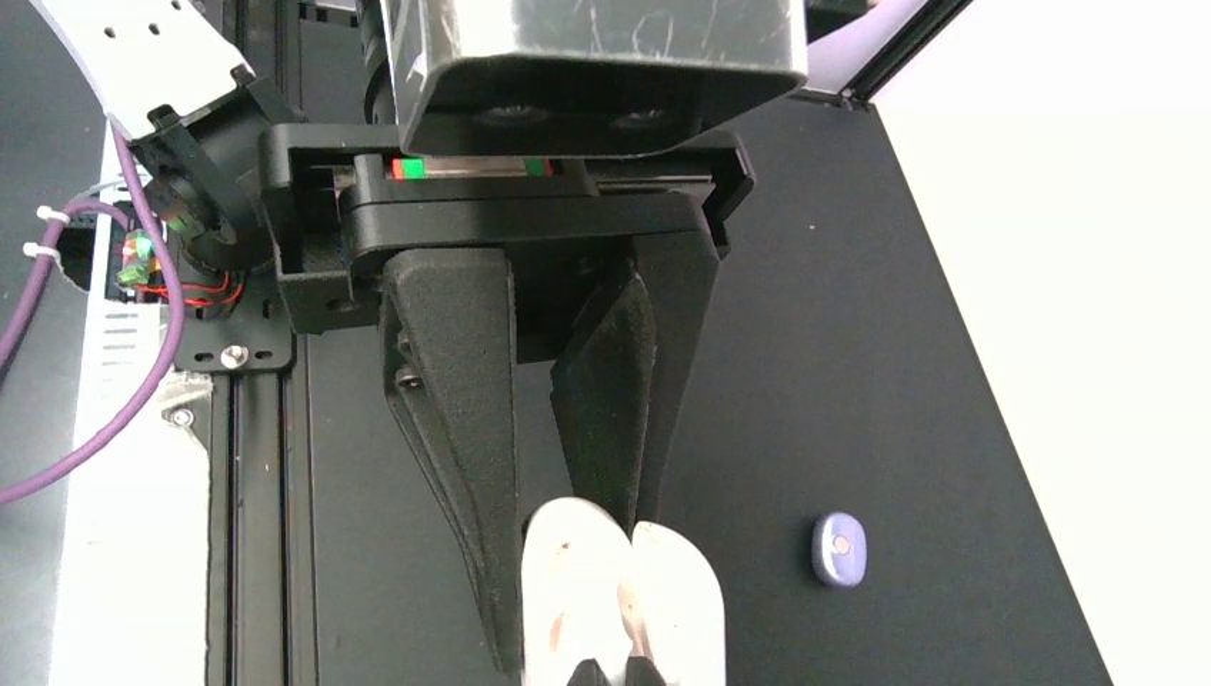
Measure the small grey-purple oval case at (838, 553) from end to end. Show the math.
Actual span: about 6.0 cm
Edge pixels: (838, 512), (838, 586)
Apparent span = 586 - 512 = 74 px
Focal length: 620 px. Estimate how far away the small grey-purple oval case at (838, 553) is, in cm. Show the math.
Distance = focal length * actual span / apparent span = 620 * 6.0 / 74 = 50.3 cm
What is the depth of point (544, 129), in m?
0.082
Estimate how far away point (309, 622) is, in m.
0.377
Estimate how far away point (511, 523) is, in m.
0.120
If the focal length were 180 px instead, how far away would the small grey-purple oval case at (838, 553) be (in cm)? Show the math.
Distance = focal length * actual span / apparent span = 180 * 6.0 / 74 = 14.6 cm
